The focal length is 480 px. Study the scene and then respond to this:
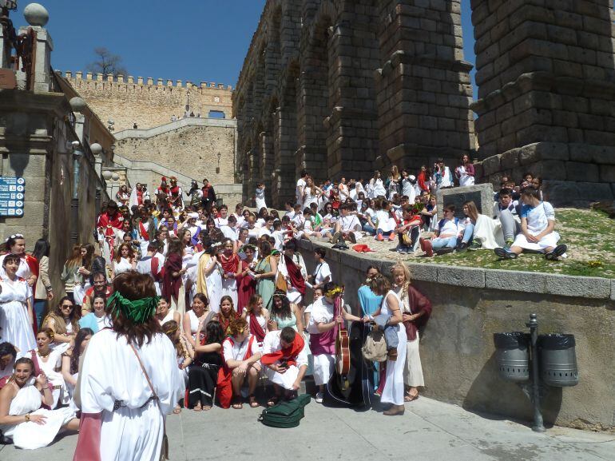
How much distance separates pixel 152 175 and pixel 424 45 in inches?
875

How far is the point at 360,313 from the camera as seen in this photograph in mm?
6750

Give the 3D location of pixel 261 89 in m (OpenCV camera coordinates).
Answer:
(-3.57, -10.99, 37.31)

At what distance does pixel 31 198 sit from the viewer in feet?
28.2

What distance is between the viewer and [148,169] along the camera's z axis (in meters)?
32.6

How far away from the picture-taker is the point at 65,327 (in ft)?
19.6

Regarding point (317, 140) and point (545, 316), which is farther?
point (317, 140)

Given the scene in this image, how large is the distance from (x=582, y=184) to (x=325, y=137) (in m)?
14.4

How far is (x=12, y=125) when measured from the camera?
28.0 feet

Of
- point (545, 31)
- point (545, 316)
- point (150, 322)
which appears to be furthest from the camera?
point (545, 31)

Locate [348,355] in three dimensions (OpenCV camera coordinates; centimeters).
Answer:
(48, 147, 563)

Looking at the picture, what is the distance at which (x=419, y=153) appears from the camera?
1544 centimetres

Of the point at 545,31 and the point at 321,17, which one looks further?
the point at 321,17

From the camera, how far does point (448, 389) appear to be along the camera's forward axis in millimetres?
5863

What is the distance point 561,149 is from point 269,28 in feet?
87.5

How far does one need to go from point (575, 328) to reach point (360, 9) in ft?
58.9

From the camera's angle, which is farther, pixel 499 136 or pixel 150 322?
pixel 499 136

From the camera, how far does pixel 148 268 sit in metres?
8.71

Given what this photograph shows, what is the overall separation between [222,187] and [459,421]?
29143 mm

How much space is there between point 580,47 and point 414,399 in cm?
1063

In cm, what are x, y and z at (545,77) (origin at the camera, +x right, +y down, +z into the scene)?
(561, -359, 1129)

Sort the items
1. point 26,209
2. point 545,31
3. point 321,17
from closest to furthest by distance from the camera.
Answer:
point 26,209, point 545,31, point 321,17

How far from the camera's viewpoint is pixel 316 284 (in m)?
8.22
